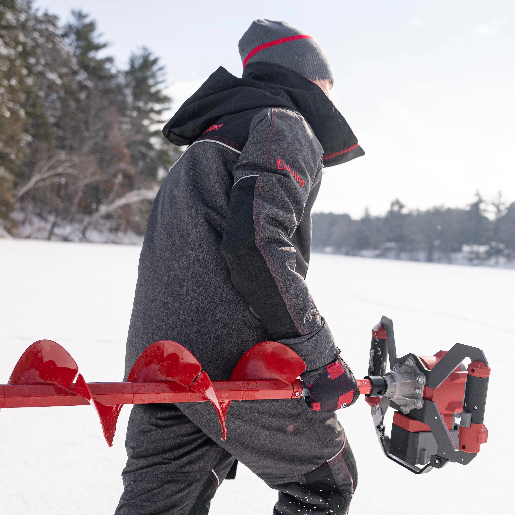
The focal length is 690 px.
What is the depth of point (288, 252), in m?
1.415
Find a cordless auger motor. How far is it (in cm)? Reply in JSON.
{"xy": [428, 402], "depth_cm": 162.5}
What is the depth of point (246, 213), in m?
1.394
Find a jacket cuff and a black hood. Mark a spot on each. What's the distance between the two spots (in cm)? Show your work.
Jacket cuff: pixel (314, 350), depth ≈ 146.0 cm
Black hood: pixel (264, 97), depth ≈ 152.0 cm
Gap across the image ≈ 55.9 cm
Depth gap = 152.0 − 146.0 = 6.0 cm
Straight-line distance = √(gap across the image² + depth gap²) = √(55.9² + 6.0²) = 56.2 cm
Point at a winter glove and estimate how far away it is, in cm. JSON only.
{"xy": [333, 388], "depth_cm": 146.4}
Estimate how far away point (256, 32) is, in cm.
173.6
